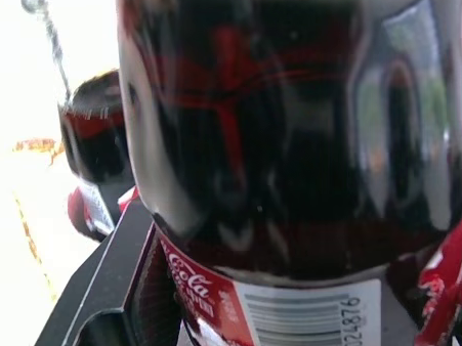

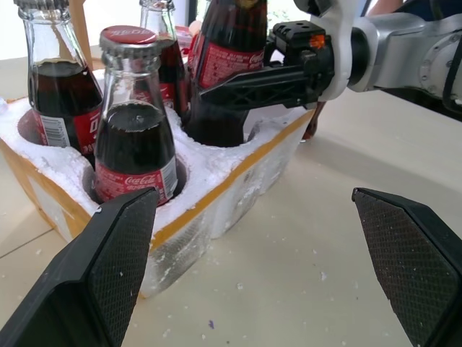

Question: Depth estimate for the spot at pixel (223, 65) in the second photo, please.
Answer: 8 inches

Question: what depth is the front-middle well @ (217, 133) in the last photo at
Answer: 9 inches

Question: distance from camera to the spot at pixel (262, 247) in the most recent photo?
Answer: 11 inches

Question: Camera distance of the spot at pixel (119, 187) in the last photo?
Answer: 7 inches

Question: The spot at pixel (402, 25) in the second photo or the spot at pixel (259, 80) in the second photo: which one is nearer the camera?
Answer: the spot at pixel (259, 80) in the second photo

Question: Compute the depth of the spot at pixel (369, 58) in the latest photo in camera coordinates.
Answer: 9 inches

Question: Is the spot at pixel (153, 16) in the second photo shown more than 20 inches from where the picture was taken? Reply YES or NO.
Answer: NO

